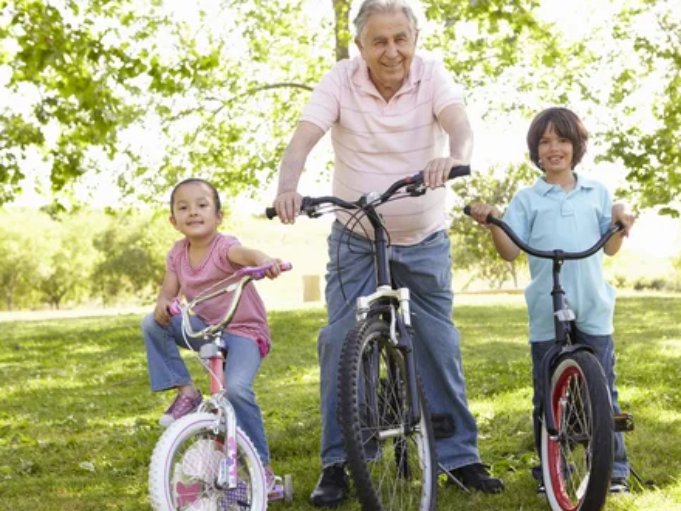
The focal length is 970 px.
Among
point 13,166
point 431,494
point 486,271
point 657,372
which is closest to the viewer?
point 431,494

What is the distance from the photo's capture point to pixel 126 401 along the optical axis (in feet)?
32.0

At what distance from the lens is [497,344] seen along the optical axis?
48.0 feet

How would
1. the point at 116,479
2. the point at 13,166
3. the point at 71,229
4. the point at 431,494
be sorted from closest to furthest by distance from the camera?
the point at 431,494, the point at 116,479, the point at 13,166, the point at 71,229

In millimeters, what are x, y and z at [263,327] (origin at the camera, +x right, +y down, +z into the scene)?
(-363, 342, 4638)

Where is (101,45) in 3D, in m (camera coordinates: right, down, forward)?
(-2.72, -2.39, 11.29)

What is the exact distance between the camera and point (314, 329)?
18600 mm

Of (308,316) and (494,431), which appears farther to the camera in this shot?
(308,316)

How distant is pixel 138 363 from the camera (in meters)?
14.1

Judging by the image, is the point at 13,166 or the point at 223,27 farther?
the point at 223,27

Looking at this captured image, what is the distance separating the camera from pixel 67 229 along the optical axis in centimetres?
7641

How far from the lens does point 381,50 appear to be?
442 centimetres

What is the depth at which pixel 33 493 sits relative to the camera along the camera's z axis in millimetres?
5565

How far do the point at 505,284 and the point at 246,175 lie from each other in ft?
155

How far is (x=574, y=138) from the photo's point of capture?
461 centimetres

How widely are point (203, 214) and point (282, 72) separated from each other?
1933cm

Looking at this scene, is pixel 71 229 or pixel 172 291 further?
pixel 71 229

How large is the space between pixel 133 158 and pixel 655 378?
14793 millimetres

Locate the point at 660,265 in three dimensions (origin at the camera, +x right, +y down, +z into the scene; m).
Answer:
(21.77, 0.68, 65.44)

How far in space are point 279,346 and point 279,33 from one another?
31.5 feet

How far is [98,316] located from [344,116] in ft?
80.6

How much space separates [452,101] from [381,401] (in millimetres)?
1459

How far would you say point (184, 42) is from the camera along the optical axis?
21.7 m
